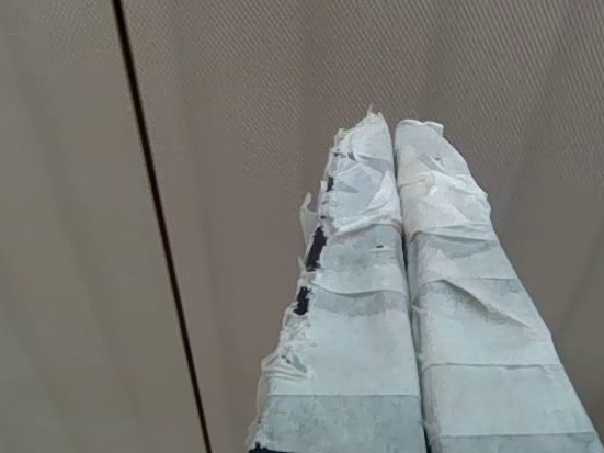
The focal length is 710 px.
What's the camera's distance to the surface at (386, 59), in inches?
13.4 inches.
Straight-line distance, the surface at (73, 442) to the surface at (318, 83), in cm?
45.7 centimetres.
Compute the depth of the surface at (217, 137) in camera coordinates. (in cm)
38.1 centimetres.
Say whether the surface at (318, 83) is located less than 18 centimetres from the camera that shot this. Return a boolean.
False
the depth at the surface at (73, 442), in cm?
65.8 centimetres.
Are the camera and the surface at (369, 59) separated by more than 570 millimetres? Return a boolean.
False
